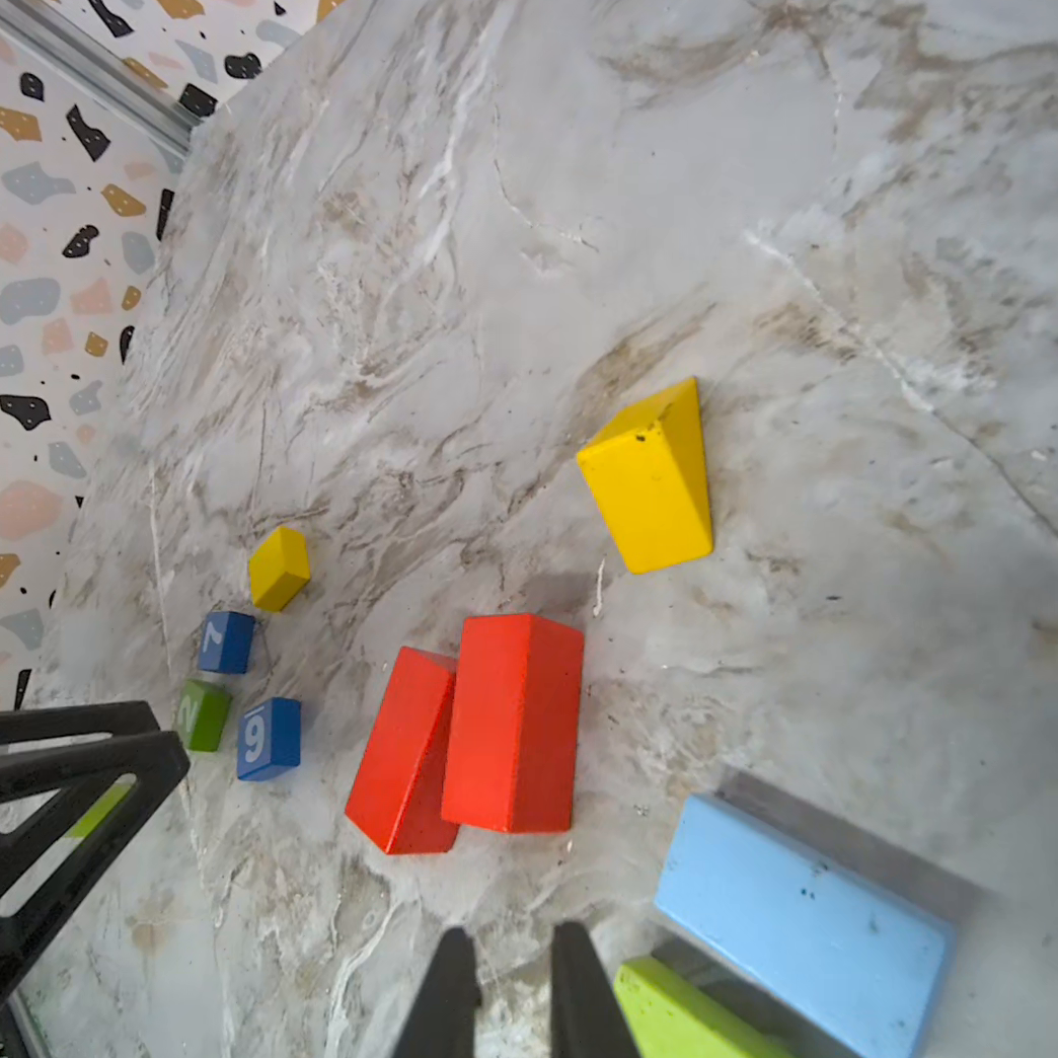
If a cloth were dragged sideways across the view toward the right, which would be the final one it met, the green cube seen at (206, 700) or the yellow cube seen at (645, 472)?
the yellow cube
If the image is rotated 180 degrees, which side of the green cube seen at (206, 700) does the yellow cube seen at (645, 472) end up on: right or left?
left
